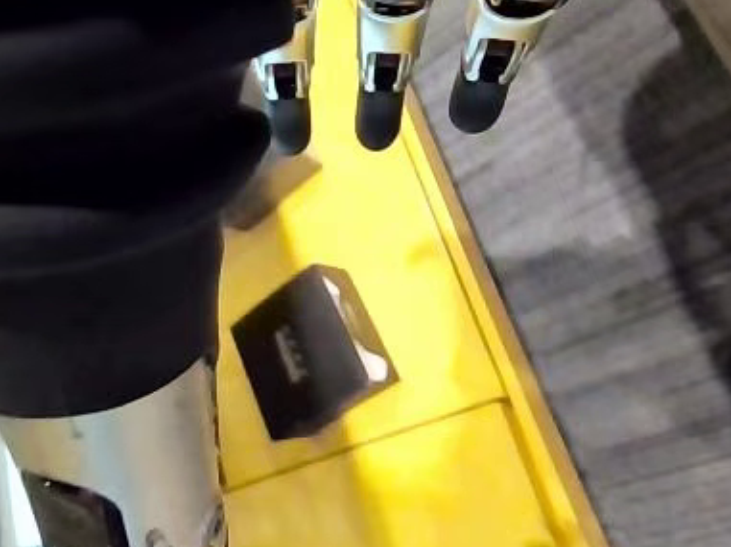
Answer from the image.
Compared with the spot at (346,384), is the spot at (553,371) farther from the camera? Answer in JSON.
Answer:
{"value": true}
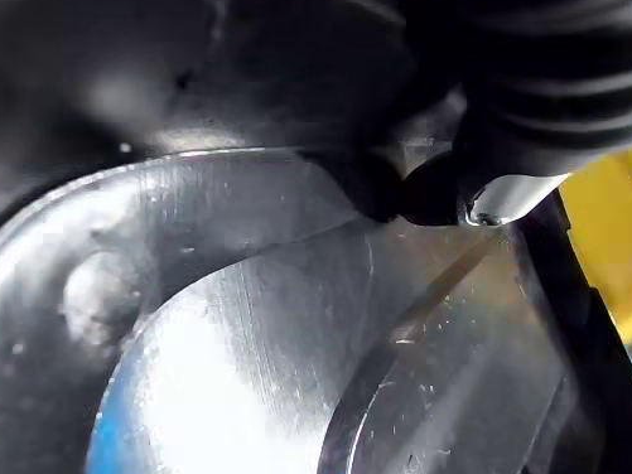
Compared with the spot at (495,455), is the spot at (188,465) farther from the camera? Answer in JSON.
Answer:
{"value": false}
